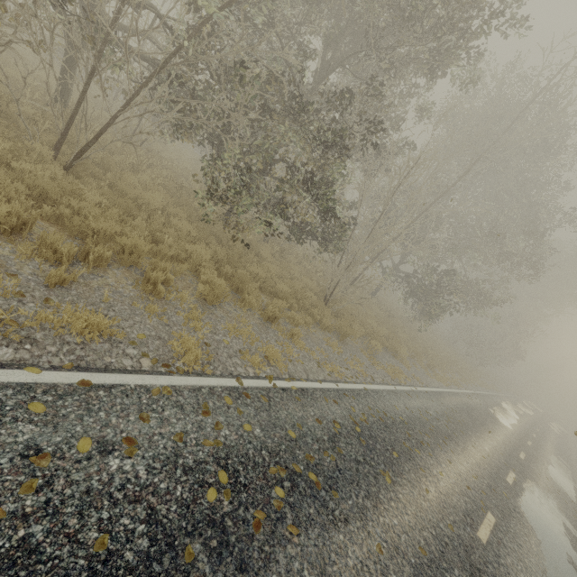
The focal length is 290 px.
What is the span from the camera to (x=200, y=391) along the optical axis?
4.14m

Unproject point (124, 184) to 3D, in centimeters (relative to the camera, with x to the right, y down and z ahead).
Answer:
(-479, -305, 845)

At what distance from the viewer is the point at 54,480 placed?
234cm

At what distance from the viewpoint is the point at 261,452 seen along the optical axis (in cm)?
390

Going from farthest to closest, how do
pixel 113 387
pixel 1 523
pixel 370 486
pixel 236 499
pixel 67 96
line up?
pixel 67 96 > pixel 370 486 > pixel 113 387 > pixel 236 499 > pixel 1 523

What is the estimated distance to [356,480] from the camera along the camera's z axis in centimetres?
461

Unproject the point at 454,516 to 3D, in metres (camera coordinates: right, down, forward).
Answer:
(3.21, 4.40, 5.57)

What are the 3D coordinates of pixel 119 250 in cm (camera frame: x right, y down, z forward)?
(-335, -76, 571)

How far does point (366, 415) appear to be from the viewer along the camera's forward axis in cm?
671

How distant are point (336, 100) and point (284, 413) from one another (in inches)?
320

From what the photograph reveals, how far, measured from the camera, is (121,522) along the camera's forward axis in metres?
2.38

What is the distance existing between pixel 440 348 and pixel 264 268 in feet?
69.5

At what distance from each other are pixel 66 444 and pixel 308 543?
9.00 ft

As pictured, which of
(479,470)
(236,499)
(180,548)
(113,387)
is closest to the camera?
(180,548)

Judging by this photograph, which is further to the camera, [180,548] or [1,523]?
[180,548]

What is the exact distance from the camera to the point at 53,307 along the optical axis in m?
3.89

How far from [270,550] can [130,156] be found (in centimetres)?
1156

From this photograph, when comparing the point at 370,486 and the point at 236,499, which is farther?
the point at 370,486

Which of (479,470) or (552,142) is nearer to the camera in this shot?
(479,470)

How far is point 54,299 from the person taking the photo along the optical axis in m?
4.00

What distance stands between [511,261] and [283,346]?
1860 centimetres

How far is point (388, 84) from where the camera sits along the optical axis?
1096 centimetres

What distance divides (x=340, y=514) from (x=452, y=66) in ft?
37.0
